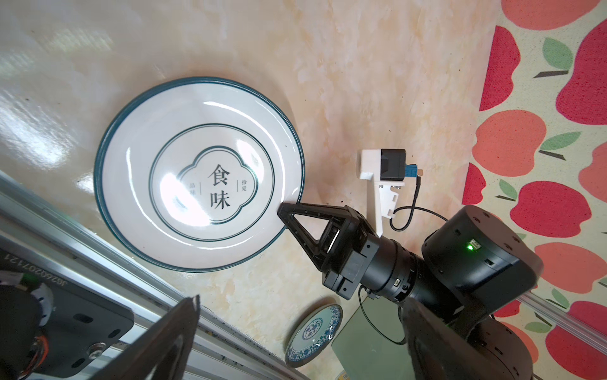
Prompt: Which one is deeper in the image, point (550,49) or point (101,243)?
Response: point (550,49)

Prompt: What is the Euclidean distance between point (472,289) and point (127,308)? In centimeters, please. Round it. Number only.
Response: 33

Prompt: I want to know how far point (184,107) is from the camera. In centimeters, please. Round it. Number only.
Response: 18

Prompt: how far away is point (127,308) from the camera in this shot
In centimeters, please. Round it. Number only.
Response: 22

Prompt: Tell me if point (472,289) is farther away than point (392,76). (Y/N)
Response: N

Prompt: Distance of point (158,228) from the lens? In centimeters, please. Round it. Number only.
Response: 20

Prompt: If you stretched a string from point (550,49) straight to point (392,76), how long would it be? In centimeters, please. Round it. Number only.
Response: 36

